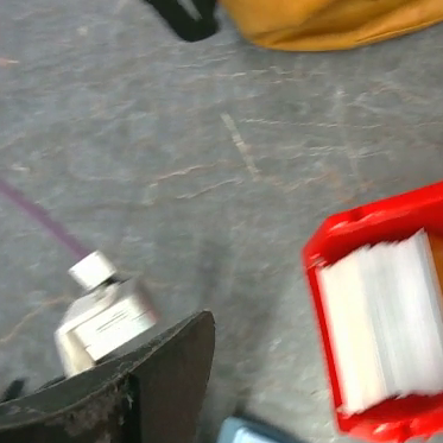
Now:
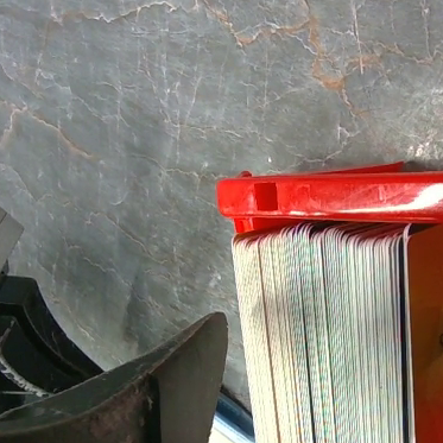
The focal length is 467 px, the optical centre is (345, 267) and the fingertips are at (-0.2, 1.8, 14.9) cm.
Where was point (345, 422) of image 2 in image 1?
[407, 355]
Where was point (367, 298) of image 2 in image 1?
[408, 275]
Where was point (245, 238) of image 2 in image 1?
[327, 264]
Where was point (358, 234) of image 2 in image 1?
[394, 241]
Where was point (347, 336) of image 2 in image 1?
[401, 302]
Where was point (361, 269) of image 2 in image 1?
[401, 259]
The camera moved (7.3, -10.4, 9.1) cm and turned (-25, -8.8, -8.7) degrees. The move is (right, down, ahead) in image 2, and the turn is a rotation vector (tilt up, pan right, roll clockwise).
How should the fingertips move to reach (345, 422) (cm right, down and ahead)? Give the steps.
Match in image 1: (407, 355)
Lens distortion: small
With the camera's turn undone = (407, 355) rotated by (25, 8.8, 8.7) degrees = (485, 162)
Disparity in y = 162 − 422 = -260 px
Pixels from centre = 162 − 267 = -105 px
Depth = (focal length × move down − pixels from centre × move ahead) / disparity = (467 × (-10.4) − (-105) × 9.1) / (-260) = (-4856.8 − (-955.5)) / (-260) = -3901.3 / (-260) = 15.0 cm
Right of the camera = (x − centre x) × depth / focal length = (345 − 345) × 15.0 / 467 = 0.0 cm
Down from the camera = (y − centre y) × depth / focal length = (422 − 267) × 15.0 / 467 = 5.0 cm
Offset = (right, down, depth) − fingertips = (0.0, 5.0, 15.0) − (-0.2, 1.8, 14.9) = (0.2, 3.2, 0.1) cm
Would the fingertips close on that exact spot? no
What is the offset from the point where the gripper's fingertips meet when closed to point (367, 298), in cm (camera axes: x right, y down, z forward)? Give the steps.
Match in image 1: (408, 275)
Lens distortion: small
With the camera's turn undone = (408, 275) rotated by (25, 8.8, 8.7) degrees = (508, 73)
Disparity in y = 73 − 298 = -225 px
Pixels from centre = 73 − 267 = -194 px
Depth = (focal length × move down − pixels from centre × move ahead) / disparity = (467 × (-10.4) − (-194) × 9.1) / (-225) = (-4856.8 − (-1765.4)) / (-225) = -3091.4 / (-225) = 13.7 cm
Right of the camera = (x − centre x) × depth / focal length = (367 − 345) × 13.7 / 467 = 0.6 cm
Down from the camera = (y − centre y) × depth / focal length = (298 − 267) × 13.7 / 467 = 0.9 cm
Offset = (right, down, depth) − fingertips = (0.6, 0.9, 13.7) − (-0.2, 1.8, 14.9) = (0.8, -0.9, -1.2) cm
Would the fingertips close on that exact spot? maybe
